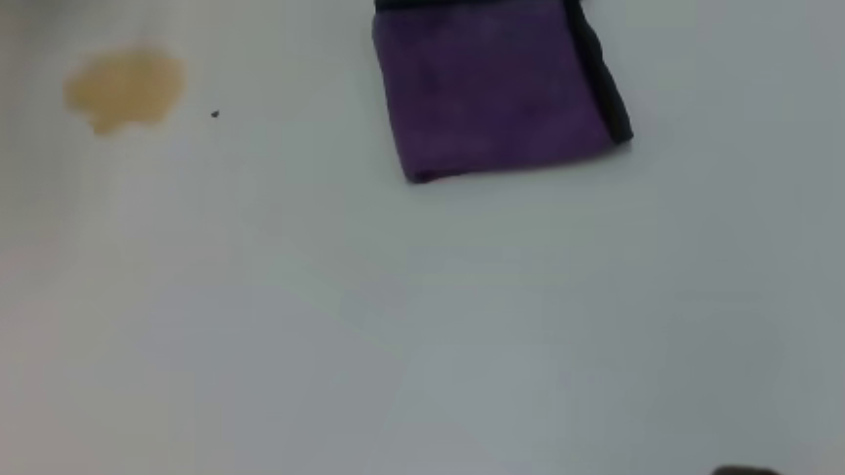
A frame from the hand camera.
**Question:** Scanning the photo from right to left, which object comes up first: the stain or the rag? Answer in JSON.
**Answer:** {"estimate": "the rag"}

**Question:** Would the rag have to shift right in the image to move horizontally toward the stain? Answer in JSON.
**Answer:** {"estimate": "no"}

